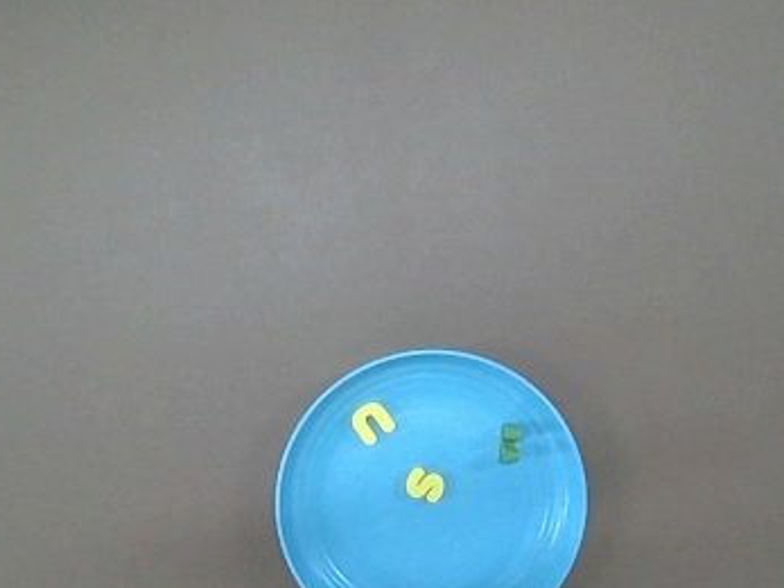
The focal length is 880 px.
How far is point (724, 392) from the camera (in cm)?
57.3
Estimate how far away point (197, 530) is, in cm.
57.8
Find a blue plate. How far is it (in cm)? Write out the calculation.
Location: (432, 532)
Edges: (276, 503), (586, 503)
Size in the image = 586 - 276 = 310 px
Physical size ≈ 19.6 cm
Distance from the camera = focal length * physical size / size in the image = 880 * 19.6 / 310 = 55.6 cm
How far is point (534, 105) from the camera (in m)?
0.550
